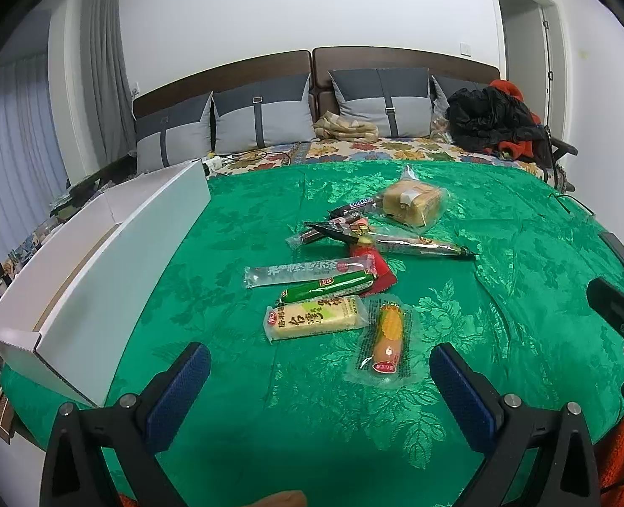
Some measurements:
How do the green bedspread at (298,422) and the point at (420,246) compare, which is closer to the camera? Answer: The green bedspread.
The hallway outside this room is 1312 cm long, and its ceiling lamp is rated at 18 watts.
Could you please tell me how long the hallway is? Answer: 1312 cm
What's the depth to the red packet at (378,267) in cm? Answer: Around 27.9 cm.
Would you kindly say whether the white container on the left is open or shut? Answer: It is open.
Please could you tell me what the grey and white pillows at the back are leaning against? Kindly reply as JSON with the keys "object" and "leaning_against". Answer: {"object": "grey and white pillows", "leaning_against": "brown headboard"}
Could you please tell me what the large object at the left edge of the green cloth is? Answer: It is a white box.
